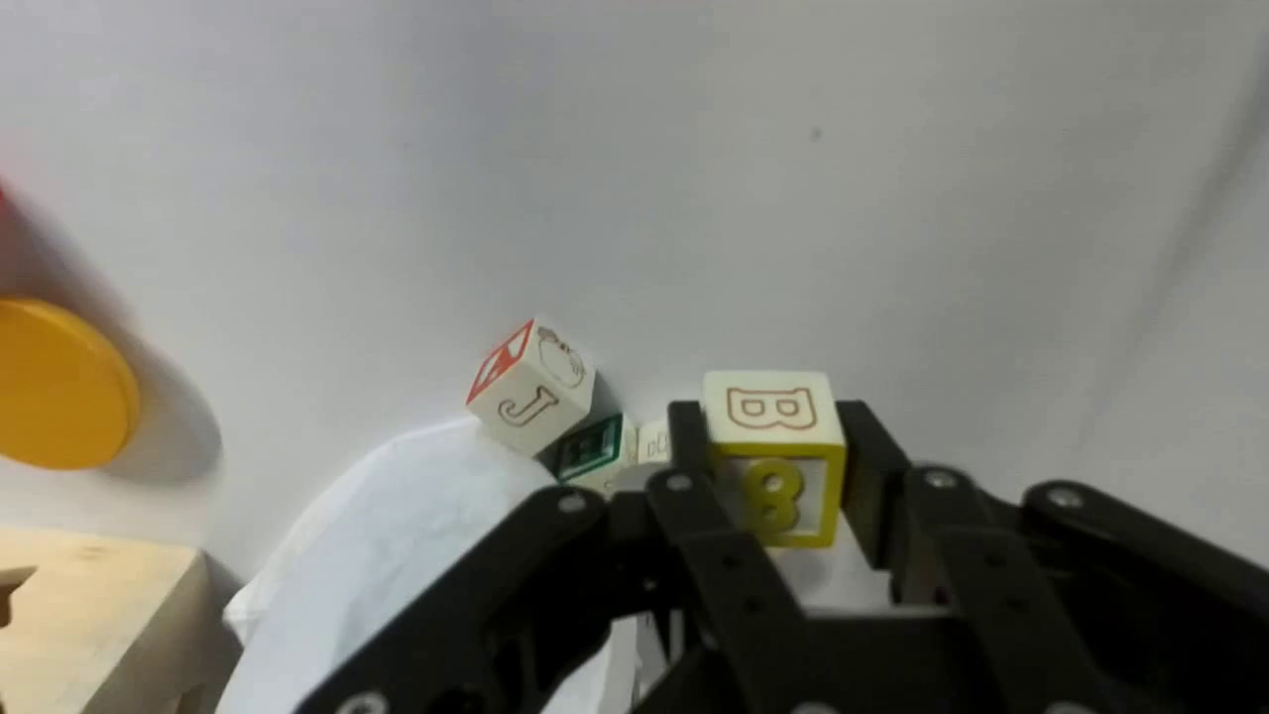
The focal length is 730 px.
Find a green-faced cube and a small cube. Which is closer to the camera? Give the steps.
Green-faced cube: at (593, 452), depth: about 26.3 cm
Small cube: at (775, 455), depth: about 14.9 cm
Comparison: 14.9 < 26.3
Answer: small cube
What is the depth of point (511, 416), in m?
0.242
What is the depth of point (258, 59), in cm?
21.5
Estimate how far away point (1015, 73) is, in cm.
20.6
